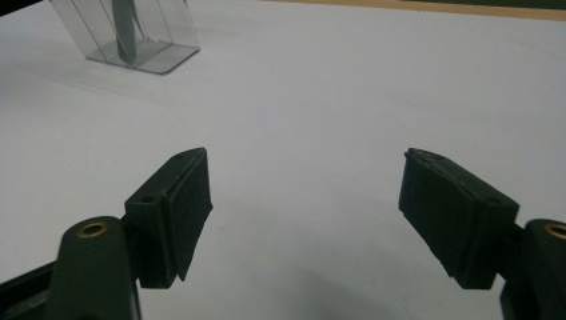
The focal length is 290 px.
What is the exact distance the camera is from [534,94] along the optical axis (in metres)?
0.207

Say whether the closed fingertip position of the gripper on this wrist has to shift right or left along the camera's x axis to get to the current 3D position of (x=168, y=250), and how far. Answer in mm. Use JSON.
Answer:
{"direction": "left", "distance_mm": 37}

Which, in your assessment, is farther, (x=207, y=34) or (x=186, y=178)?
(x=207, y=34)

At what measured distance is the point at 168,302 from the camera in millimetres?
130

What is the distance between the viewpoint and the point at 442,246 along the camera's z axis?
8.1 centimetres

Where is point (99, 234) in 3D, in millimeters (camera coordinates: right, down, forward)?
(-41, 17, 64)

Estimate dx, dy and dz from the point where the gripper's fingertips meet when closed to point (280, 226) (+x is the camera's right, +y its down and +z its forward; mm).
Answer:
(-10, 28, 41)

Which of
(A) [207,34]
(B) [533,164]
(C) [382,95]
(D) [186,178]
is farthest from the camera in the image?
(A) [207,34]

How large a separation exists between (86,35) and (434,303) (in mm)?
363

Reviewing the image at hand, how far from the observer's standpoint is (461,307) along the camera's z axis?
4.66 inches

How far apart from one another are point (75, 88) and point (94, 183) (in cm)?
14.4

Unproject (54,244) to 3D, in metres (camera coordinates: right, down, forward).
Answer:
(-0.125, 0.046, 0.157)

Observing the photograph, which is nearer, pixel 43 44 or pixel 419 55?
pixel 419 55

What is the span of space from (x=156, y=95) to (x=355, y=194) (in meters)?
0.192

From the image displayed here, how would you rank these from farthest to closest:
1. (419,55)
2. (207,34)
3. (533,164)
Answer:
1. (207,34)
2. (419,55)
3. (533,164)

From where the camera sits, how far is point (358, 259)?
0.448ft

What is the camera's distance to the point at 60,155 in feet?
0.685

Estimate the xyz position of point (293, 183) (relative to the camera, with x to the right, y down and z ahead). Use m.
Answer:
(0.006, 0.014, 0.172)

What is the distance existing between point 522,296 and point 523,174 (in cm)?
13.0

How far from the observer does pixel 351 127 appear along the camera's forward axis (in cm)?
20.1

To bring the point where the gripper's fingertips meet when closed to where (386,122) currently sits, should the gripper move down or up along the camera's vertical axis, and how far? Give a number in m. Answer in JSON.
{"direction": "up", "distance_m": 0.033}

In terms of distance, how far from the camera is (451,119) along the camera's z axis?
0.197 meters

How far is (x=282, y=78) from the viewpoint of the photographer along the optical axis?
0.255 m

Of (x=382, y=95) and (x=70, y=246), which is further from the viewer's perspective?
(x=382, y=95)

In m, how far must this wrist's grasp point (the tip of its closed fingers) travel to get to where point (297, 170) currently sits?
0.067

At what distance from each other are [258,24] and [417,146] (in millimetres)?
249

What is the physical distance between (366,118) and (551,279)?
0.537ft
